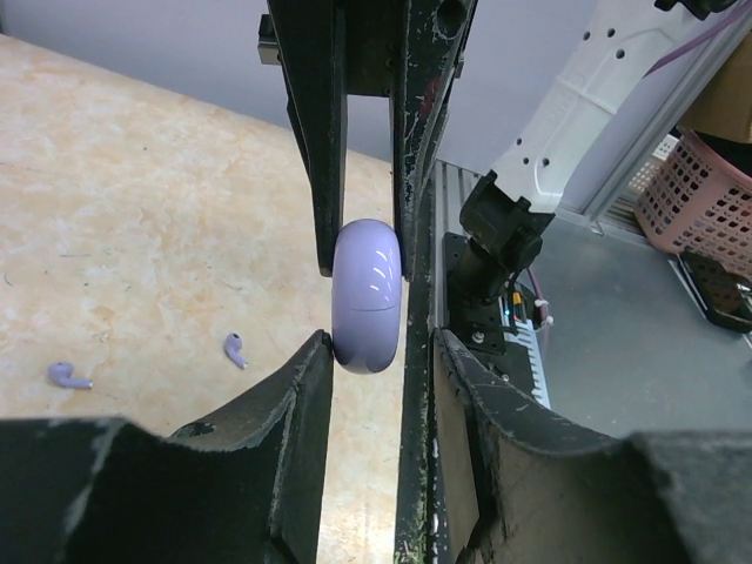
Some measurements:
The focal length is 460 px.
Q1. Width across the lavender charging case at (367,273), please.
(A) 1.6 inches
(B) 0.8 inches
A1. B

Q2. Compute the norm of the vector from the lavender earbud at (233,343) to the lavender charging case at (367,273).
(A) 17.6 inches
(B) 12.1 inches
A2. B

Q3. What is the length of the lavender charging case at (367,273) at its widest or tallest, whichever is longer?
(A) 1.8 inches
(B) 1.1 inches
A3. A

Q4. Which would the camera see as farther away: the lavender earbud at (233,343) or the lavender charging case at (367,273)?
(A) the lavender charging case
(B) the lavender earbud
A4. B

